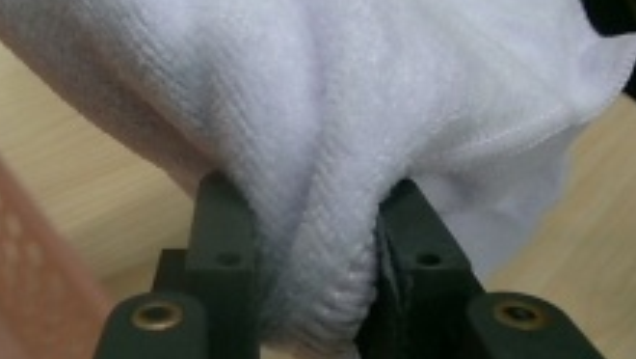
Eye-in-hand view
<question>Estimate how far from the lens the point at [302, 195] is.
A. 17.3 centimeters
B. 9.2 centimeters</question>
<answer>B</answer>
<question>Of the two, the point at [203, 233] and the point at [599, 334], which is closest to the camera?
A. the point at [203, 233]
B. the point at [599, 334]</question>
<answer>A</answer>
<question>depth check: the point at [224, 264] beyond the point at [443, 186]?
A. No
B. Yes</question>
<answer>A</answer>
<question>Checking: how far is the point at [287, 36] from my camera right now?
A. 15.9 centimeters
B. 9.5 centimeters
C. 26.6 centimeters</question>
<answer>B</answer>
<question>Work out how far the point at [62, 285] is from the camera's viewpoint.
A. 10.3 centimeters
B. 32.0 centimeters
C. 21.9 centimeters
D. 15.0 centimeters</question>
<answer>C</answer>
